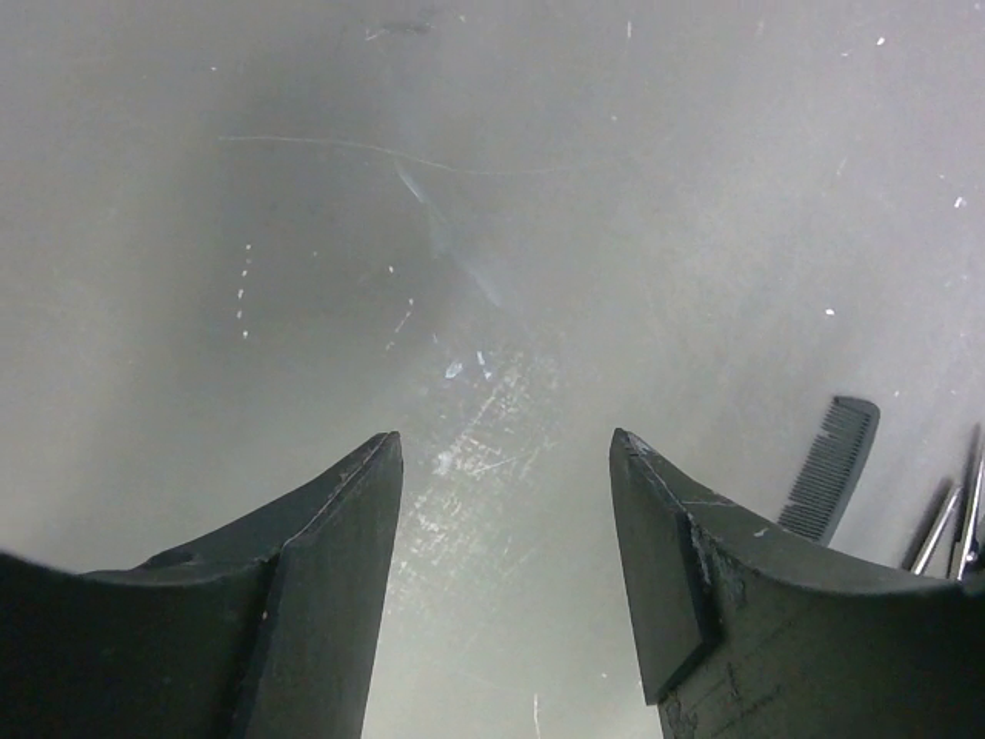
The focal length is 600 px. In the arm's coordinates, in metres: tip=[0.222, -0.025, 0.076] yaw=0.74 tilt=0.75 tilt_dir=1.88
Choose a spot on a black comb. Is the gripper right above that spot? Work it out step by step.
Black comb: pixel (825, 484)
Going straight down, the gripper lands at: (440, 392)
Error right in the picture: about 0.184 m
Error up in the picture: about -0.061 m
Picture right, in the arm's axes = (cos(yaw), sin(yaw)) = (cos(0.74), sin(0.74)) = (0.738, 0.674)
Picture up, in the arm's axes = (-sin(yaw), cos(yaw)) = (-0.674, 0.738)
Move = error right * picture right + error up * picture up = 0.184 * (0.738, 0.674) + (-0.061) * (-0.674, 0.738) = (0.177, 0.079) m
Goal = tip + move = (0.222, -0.025) + (0.177, 0.079) = (0.399, 0.054) m
Distance to move = sqrt(0.177^2 + 0.079^2) = 0.194 m
Lined up (within 0.02 m)? 0.194 >= 0.02, so no
